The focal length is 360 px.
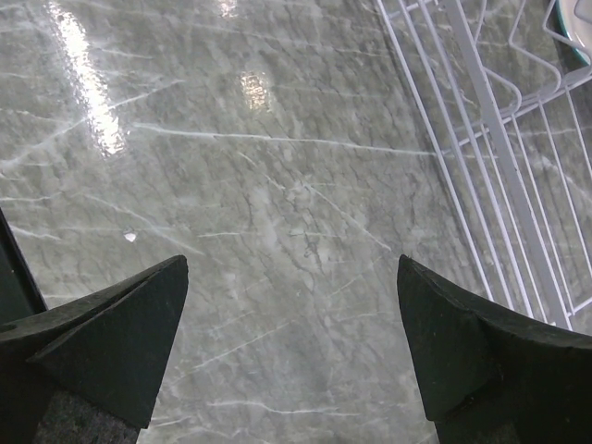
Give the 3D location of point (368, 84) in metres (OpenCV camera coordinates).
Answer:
(0.053, -0.110, 0.296)

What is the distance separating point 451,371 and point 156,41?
0.278 m

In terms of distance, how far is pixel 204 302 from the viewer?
28.6 cm

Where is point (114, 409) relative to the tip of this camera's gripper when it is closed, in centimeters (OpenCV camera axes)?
(-4.3, 3.0, -5.6)

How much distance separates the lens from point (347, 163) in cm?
29.8

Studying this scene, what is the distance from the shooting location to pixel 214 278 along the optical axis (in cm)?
28.6

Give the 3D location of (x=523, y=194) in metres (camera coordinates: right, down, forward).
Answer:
(0.204, -0.023, 0.335)

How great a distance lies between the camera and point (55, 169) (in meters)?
0.256

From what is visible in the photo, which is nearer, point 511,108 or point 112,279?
point 112,279

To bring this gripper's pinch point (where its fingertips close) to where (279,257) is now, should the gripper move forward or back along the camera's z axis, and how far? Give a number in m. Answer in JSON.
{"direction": "forward", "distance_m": 0.146}

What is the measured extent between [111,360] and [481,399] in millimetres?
88

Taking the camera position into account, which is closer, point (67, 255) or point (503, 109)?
point (67, 255)

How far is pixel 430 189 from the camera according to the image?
316 millimetres

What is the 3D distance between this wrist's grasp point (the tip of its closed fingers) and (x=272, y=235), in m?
0.144

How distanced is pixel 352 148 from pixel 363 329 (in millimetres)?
155

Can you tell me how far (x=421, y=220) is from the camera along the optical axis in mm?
317

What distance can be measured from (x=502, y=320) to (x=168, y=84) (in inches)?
10.37

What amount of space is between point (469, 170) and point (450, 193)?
2.7 cm

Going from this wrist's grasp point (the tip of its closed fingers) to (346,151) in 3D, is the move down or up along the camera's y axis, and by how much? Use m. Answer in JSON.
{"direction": "up", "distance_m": 0.075}

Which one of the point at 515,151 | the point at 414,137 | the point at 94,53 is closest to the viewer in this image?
the point at 94,53

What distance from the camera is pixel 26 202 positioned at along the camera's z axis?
25.4 cm

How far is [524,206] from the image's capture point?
337mm

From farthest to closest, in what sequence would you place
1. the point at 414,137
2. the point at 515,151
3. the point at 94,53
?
the point at 515,151
the point at 414,137
the point at 94,53

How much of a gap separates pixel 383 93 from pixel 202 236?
7.32 inches

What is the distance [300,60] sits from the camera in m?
0.283

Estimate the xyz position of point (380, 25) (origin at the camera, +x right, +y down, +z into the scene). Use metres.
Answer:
(0.063, -0.158, 0.293)

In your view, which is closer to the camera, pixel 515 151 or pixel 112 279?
pixel 112 279
